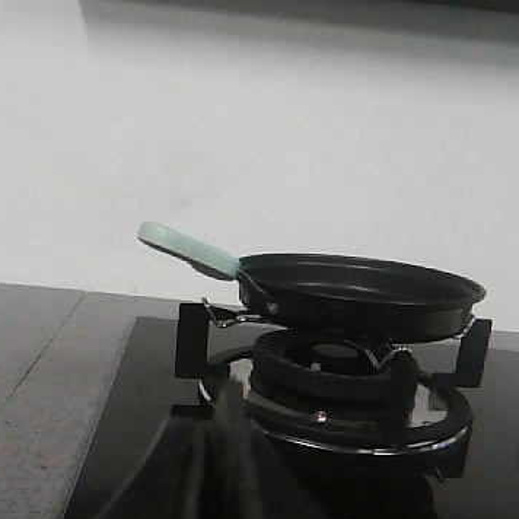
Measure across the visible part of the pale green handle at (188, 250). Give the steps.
Real size ≈ 6.8 cm
Opposite edges: (139, 227), (238, 274)
Size in pixels = √((238 - 139)² + (274 - 227)²) = 110 px
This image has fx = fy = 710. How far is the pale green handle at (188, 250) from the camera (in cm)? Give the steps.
Depth = focal length · real size / size in pixels = 710 · 6.8 / 110 = 43.9 cm
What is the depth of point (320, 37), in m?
0.68
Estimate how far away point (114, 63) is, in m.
0.68
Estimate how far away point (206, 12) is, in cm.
67.2
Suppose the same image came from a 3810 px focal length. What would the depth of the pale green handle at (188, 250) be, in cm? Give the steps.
Depth = focal length · real size / size in pixels = 3810 · 6.8 / 110 = 235.5 cm
